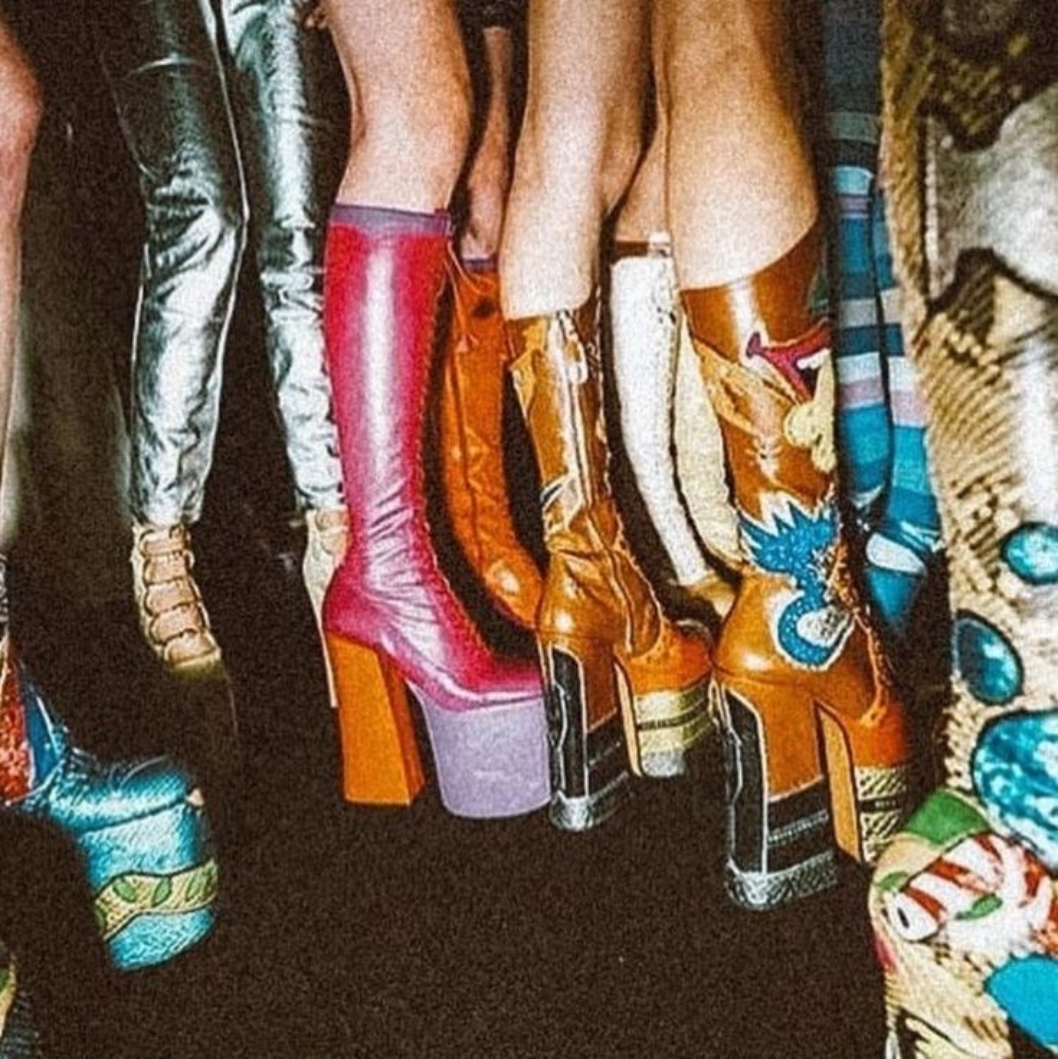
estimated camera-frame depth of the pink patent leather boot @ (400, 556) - 186 centimeters
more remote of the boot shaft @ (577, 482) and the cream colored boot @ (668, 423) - the cream colored boot
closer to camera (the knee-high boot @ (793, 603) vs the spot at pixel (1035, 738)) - the spot at pixel (1035, 738)
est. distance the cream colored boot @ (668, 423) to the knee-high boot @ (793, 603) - 51 centimeters
